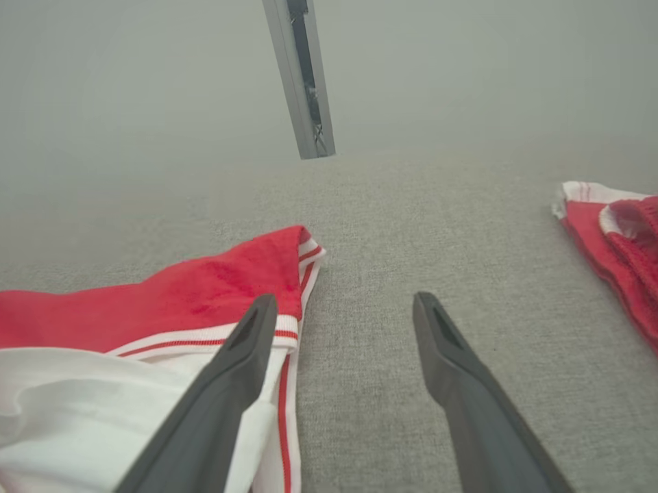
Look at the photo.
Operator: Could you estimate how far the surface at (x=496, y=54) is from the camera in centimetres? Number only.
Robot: 55.0
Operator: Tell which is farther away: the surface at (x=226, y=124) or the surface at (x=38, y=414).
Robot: surface at (x=226, y=124)
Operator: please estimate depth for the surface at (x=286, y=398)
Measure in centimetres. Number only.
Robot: 14.6
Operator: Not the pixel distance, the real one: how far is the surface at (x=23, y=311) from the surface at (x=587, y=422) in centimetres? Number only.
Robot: 29.3
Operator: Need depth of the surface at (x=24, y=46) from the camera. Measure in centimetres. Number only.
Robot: 56.5
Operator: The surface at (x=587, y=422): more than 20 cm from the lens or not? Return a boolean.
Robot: false
